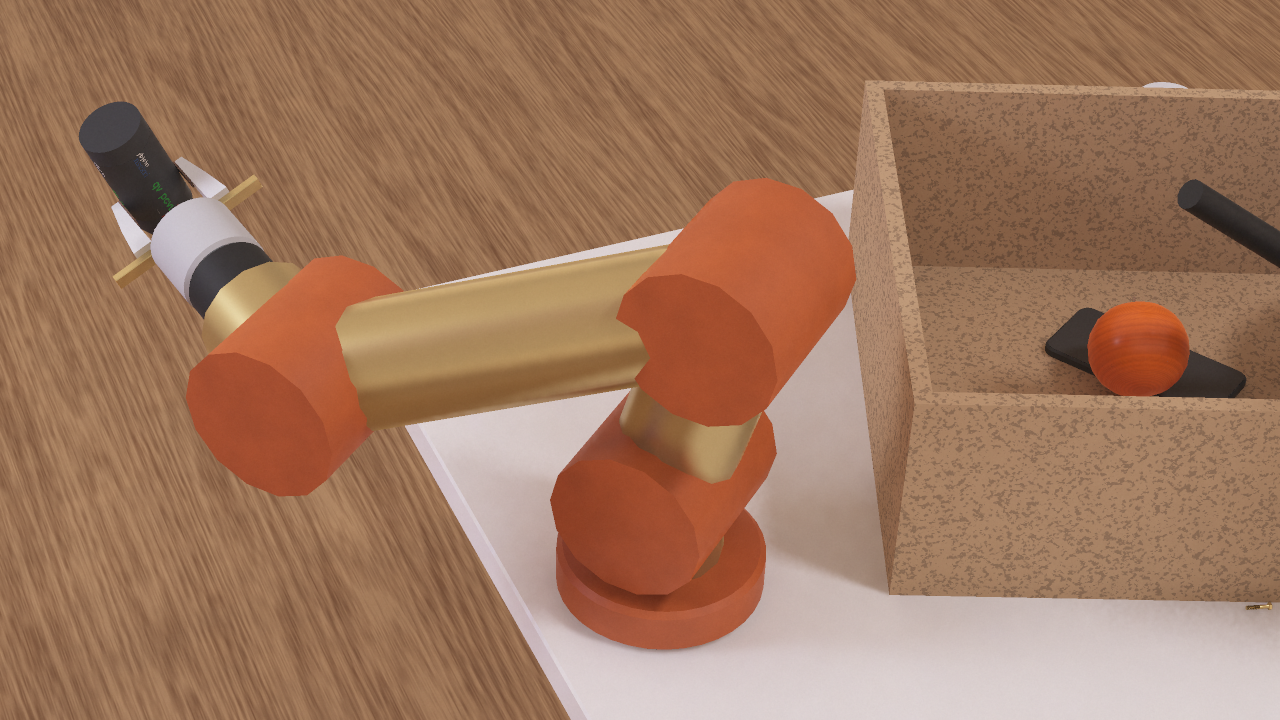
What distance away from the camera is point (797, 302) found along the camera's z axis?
4.762 ft

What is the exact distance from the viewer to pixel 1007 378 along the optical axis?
73.06 inches

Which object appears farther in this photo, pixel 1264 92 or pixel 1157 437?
pixel 1264 92

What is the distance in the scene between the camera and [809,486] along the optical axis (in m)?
1.75

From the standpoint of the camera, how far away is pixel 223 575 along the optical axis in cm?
259.9

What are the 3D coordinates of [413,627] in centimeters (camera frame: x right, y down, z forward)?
(-23.9, 28.3, 254.6)

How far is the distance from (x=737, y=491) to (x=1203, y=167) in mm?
556

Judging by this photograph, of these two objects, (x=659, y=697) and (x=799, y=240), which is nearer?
(x=799, y=240)

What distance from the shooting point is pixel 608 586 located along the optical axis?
161.2cm

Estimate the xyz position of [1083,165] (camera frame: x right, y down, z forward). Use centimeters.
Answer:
(35.2, -15.4, 191.0)

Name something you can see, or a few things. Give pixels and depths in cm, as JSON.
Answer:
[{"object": "bottle", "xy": [133, 163], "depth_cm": 164.6}]

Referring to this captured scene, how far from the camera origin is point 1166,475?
159.9cm

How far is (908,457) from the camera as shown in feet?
5.21

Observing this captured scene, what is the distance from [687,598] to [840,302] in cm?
23.7

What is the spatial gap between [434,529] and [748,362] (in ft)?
4.19

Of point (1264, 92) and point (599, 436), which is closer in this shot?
point (599, 436)

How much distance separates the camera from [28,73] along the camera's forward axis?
339.1 centimetres

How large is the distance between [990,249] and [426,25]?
1.73 metres
